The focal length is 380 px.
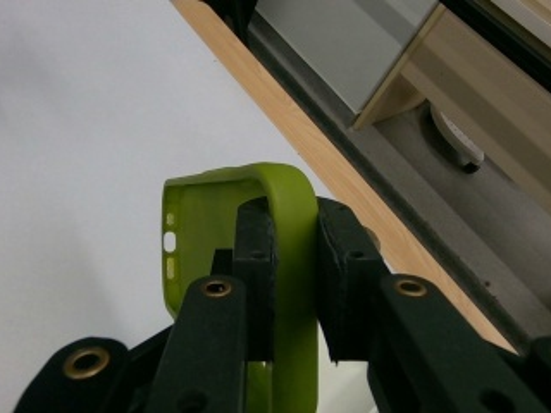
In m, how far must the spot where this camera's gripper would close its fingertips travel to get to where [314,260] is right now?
0.02

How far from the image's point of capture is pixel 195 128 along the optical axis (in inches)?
19.03

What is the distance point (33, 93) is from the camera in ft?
1.37

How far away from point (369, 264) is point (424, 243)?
153.1cm

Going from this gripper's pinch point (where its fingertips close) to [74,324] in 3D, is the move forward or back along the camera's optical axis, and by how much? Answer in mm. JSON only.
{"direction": "forward", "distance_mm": 189}

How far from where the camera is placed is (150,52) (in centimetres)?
53.6

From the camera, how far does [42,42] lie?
1.538 feet

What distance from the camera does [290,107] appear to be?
0.62 m

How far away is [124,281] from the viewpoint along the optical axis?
0.34 m

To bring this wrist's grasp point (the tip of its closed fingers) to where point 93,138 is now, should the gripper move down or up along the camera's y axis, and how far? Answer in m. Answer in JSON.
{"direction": "up", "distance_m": 0.084}

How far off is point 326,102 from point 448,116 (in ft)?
1.82

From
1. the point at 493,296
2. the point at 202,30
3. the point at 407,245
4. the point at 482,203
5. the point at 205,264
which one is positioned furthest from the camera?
the point at 482,203

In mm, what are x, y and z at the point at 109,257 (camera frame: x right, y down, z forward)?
(-156, 48, 344)

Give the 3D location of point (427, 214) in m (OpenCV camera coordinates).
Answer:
(0.639, 0.032, 1.603)

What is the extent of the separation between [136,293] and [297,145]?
33.0cm

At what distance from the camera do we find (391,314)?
66 mm

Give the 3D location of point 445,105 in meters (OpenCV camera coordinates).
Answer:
(0.633, -0.378, 1.425)

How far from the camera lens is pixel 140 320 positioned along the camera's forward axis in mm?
323

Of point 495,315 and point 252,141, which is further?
point 495,315

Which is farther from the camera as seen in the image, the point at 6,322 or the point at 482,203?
the point at 482,203

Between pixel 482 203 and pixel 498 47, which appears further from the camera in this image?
pixel 482 203

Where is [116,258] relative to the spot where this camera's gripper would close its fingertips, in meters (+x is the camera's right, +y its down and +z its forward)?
(-0.154, 0.043, 0.234)

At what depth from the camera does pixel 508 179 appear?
2001mm

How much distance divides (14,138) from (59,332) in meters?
0.22

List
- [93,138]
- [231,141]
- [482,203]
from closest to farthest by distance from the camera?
[93,138]
[231,141]
[482,203]

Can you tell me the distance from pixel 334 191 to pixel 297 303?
45.6cm

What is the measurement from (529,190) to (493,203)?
542 mm
